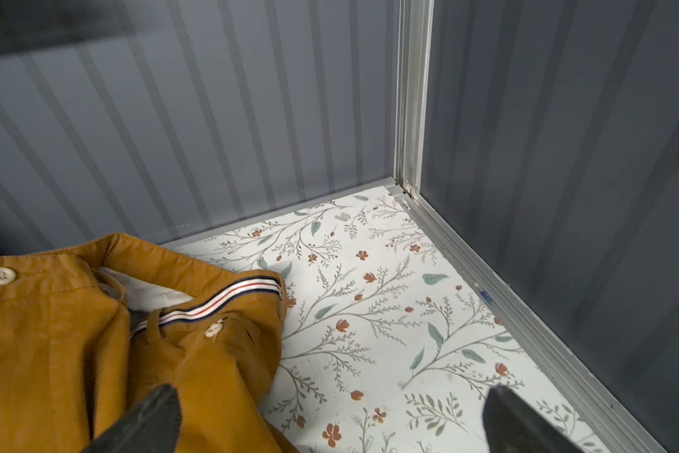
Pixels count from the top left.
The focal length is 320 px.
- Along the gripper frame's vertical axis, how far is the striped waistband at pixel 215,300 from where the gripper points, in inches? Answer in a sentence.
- The TCP, moving up or down in the end effector's frame to center on the striped waistband at pixel 215,300, needs to go 5.7 inches down.
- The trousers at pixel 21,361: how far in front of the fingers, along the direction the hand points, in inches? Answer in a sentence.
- Projected onto the approach axis, the distance from the fingertips to the trousers at pixel 21,361 comes to 3.5 inches.
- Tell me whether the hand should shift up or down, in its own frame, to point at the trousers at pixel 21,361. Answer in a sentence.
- In the gripper's frame, pointing straight at the trousers at pixel 21,361 requires the gripper to move down.
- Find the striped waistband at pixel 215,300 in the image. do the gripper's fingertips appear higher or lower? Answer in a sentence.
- The gripper's fingertips are lower in the image.
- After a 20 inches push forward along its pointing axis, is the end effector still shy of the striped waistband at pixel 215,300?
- no
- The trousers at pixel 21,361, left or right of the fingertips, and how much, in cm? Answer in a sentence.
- Laterally, the trousers at pixel 21,361 lies away from the gripper tips by 21.7 centimeters left.
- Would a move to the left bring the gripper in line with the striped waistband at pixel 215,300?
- yes
